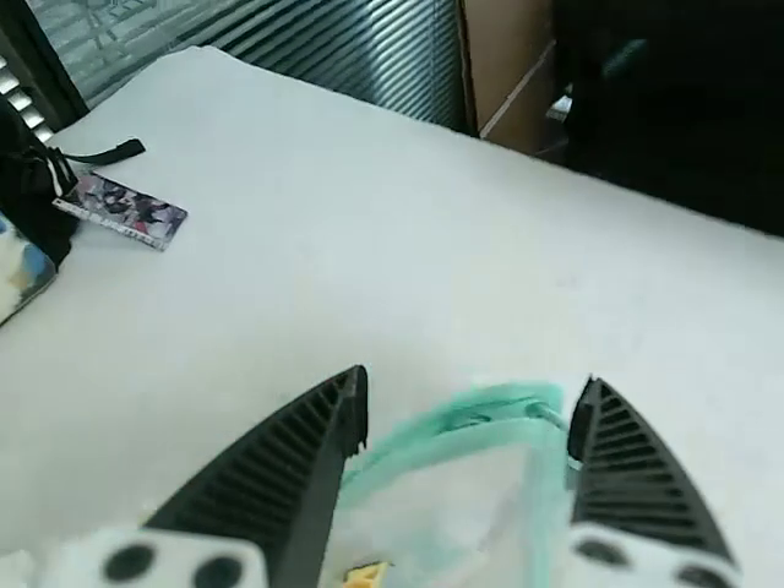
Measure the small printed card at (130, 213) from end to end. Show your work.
Real size ≈ 9.5 cm
Edges: (73, 190), (175, 231)
Size in pixels = sqrt((175 - 73)^2 + (231 - 190)^2) = 110 px
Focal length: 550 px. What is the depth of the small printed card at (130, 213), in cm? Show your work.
Distance = focal length * real size / size in pixels = 550 * 9.5 / 110 = 47.5 cm
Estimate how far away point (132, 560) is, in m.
0.072
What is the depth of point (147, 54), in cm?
72.3
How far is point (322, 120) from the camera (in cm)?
59.5
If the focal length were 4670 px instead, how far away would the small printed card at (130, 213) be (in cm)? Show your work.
Distance = focal length * real size / size in pixels = 4670 * 9.5 / 110 = 403.3 cm
